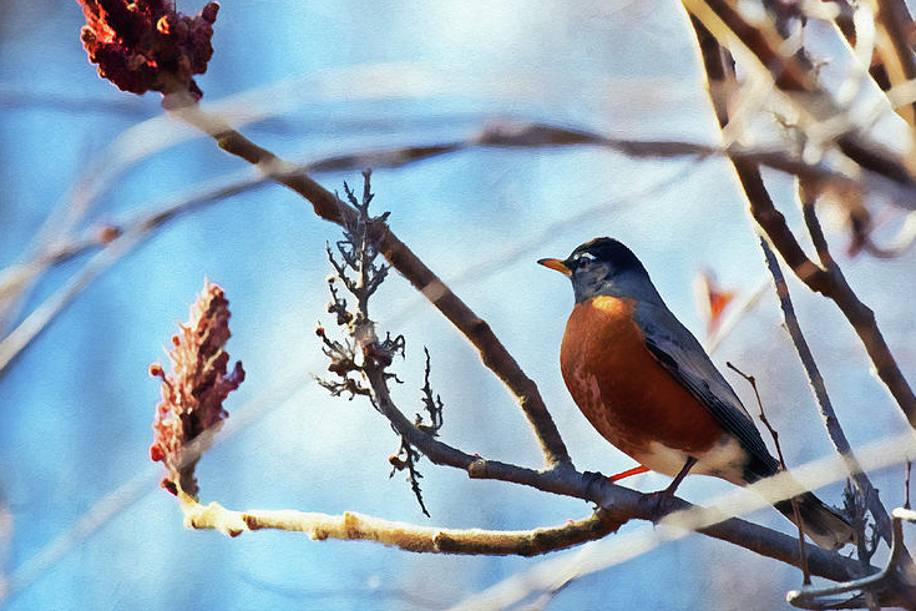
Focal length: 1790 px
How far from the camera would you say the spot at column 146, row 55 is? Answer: 94.4 cm.
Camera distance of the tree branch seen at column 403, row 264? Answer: 104.1 cm.
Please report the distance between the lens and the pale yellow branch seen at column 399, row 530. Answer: 102.8 cm.
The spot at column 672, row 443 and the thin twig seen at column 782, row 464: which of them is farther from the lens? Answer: The spot at column 672, row 443.
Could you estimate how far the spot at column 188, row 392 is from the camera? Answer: 105.1 cm.
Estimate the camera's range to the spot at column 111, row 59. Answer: 94.4 cm.
